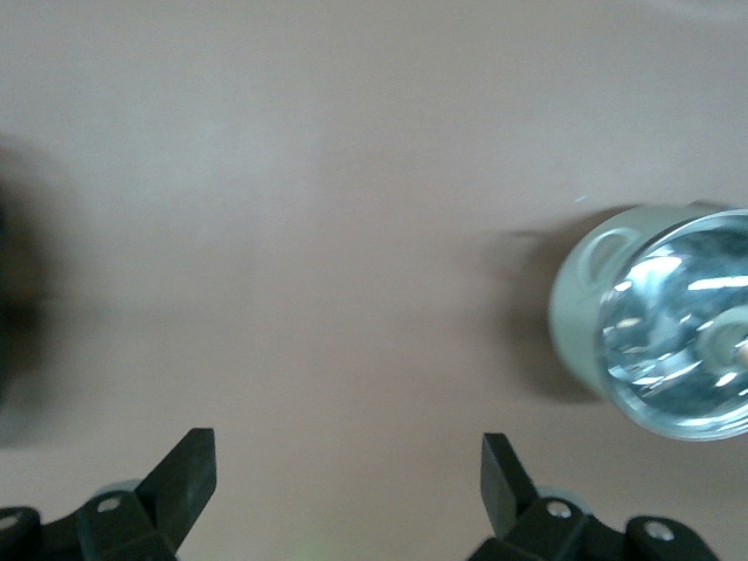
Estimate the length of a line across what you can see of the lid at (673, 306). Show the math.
Real size ≈ 21.7 cm
Endpoints: (673, 229), (673, 436)
Size in pixels = 436 − 229 = 207 px
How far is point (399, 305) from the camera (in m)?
0.584
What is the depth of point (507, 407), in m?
0.614
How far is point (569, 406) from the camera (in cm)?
61.5
